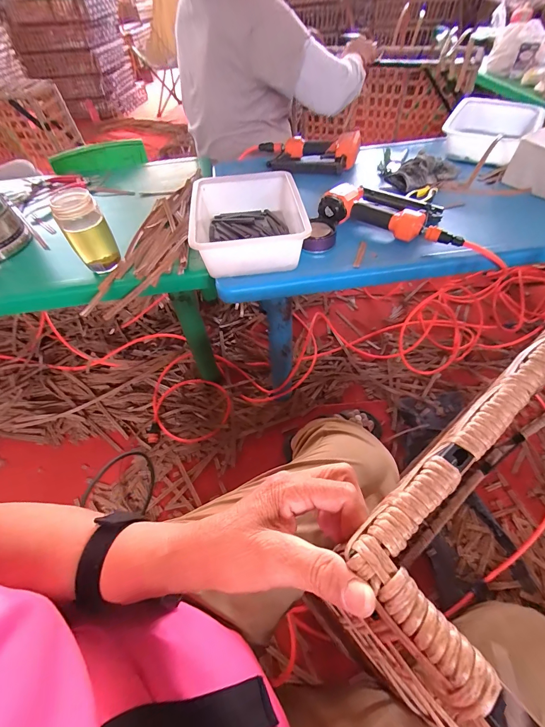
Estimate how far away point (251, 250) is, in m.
0.605
